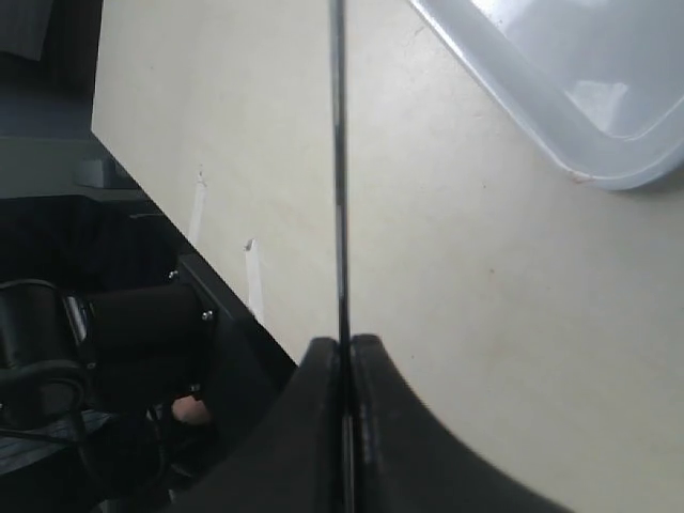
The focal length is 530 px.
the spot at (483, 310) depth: 24.7 centimeters.
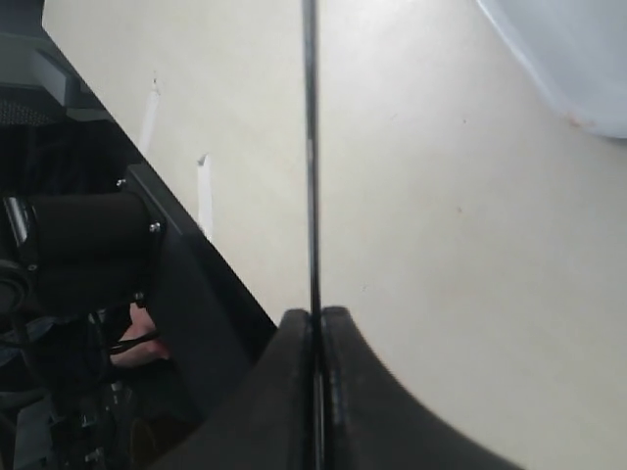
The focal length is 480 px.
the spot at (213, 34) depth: 35.8 centimeters.
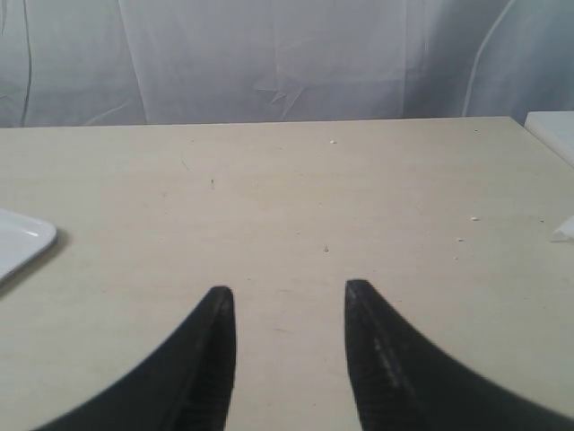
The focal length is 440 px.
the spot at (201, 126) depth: 68.5 centimeters.
